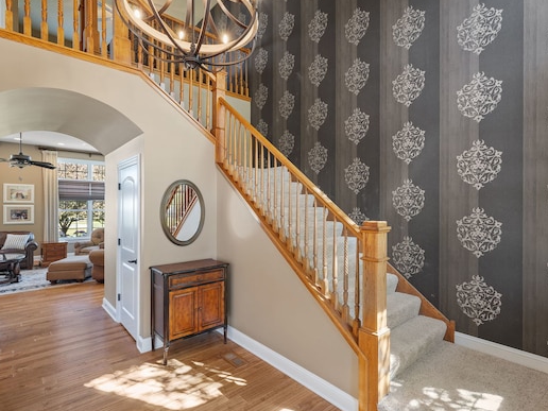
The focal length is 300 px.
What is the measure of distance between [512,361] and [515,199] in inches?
54.0

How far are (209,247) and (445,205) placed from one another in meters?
2.62

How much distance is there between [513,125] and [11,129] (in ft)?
17.6

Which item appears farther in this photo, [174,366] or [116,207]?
[116,207]

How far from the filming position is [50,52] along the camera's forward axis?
2.79 m

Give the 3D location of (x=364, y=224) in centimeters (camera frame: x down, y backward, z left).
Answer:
(13, -203, -62)

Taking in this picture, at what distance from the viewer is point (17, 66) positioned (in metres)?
2.66

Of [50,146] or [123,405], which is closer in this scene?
[123,405]

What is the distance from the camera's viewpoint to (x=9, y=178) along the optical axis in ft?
27.4

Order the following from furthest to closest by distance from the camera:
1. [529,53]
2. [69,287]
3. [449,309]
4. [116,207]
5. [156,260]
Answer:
[69,287] > [116,207] > [156,260] > [449,309] > [529,53]

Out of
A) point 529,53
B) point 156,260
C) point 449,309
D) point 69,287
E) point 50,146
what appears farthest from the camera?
point 50,146

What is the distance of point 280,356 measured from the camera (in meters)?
2.78

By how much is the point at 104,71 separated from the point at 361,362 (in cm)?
344

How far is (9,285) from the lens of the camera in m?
6.06

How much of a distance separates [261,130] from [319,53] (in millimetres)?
1451

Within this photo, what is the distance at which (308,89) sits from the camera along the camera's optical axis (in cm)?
413

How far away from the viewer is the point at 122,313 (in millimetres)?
3933

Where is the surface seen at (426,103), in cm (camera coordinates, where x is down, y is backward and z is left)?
(-101, -292, -151)

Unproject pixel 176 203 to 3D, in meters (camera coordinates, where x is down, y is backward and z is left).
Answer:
(-0.03, -3.54, 1.10)

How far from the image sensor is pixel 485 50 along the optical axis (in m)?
2.56

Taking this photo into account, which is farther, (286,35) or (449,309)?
(286,35)

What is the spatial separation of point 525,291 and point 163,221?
3.47m

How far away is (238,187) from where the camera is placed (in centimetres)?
338
